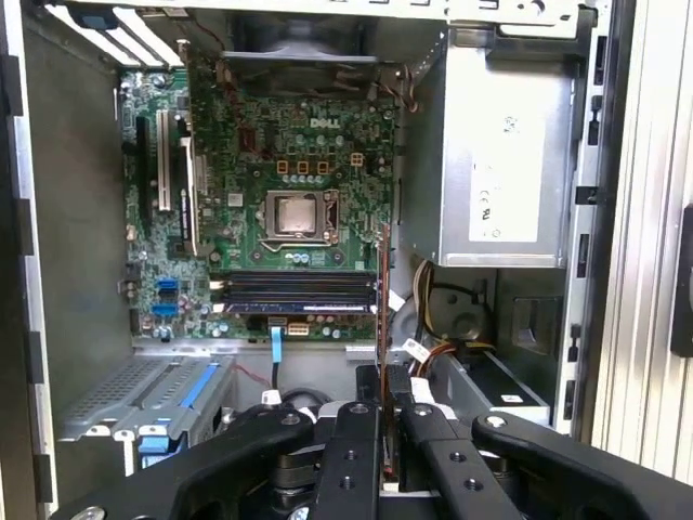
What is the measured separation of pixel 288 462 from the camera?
0.335 ft

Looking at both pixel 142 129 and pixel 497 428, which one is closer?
pixel 497 428

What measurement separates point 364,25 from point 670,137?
358 mm

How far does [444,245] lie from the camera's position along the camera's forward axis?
0.861ft

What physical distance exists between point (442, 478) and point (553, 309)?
8.63 inches

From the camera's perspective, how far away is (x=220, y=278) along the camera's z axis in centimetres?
38.8

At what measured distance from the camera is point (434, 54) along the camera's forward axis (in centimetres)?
27.1

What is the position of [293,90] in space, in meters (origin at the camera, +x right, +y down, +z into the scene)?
(-0.040, -0.131, 0.321)

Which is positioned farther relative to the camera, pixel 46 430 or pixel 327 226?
pixel 327 226

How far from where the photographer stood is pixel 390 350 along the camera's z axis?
42.4cm

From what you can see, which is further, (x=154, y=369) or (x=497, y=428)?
(x=154, y=369)

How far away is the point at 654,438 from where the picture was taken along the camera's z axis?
0.453 metres

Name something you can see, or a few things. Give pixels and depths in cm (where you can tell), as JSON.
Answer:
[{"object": "green motherboard", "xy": [233, 163], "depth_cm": 38.9}, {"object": "ram", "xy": [381, 284]}]

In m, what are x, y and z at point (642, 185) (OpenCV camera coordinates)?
(0.297, -0.079, 0.425)

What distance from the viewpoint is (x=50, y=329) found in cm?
28.7

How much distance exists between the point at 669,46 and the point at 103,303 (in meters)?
0.569

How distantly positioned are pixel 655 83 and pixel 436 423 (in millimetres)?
460

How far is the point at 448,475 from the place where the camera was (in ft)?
0.274
